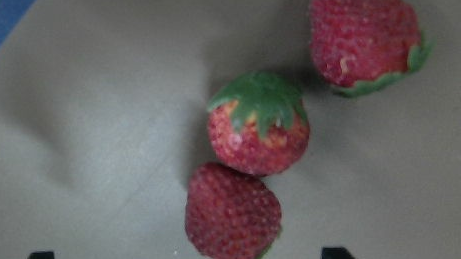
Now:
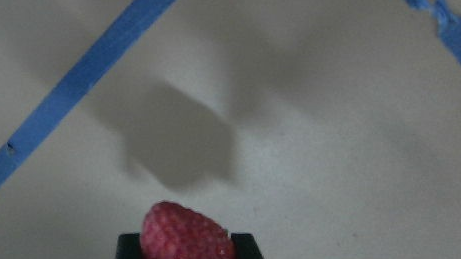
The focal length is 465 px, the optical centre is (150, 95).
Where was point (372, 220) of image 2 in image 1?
out of view
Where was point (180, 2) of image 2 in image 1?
out of view
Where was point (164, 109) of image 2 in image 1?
out of view
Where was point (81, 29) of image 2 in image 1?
out of view
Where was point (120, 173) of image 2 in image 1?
out of view
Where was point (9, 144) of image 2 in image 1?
out of view
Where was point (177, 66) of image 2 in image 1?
out of view
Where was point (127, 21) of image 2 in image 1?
out of view
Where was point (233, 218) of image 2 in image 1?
out of view
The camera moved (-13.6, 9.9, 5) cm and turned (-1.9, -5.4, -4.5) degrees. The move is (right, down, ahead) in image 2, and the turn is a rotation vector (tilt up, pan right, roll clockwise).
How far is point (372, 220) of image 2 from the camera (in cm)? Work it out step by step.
In image 1: out of view, so can't triangulate
Depth by eye ≈ 17.3 cm
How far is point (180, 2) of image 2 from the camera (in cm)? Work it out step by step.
In image 1: out of view, so can't triangulate
Depth by eye ≈ 14.9 cm
